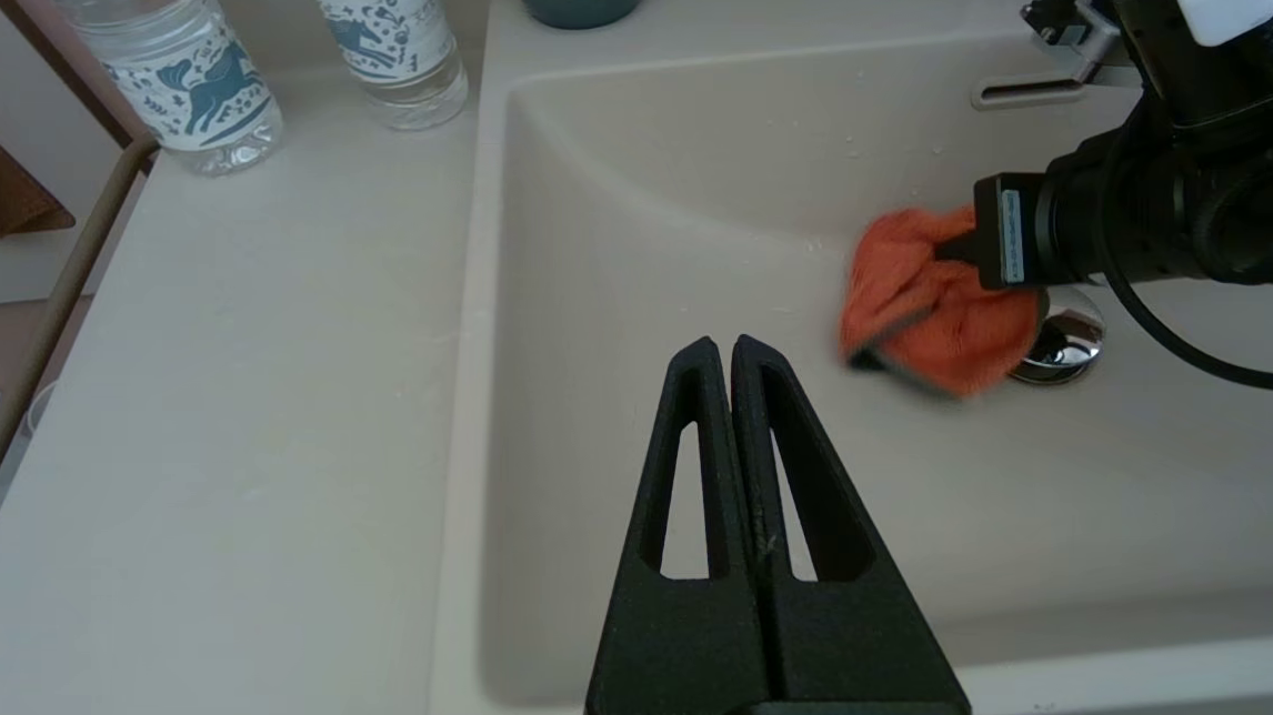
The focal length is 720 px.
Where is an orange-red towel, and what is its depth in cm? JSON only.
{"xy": [943, 330], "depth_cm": 36.7}
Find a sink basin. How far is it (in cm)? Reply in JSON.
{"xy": [1121, 513], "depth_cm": 36.0}
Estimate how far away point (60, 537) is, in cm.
32.2
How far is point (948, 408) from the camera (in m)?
0.40
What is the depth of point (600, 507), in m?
0.33
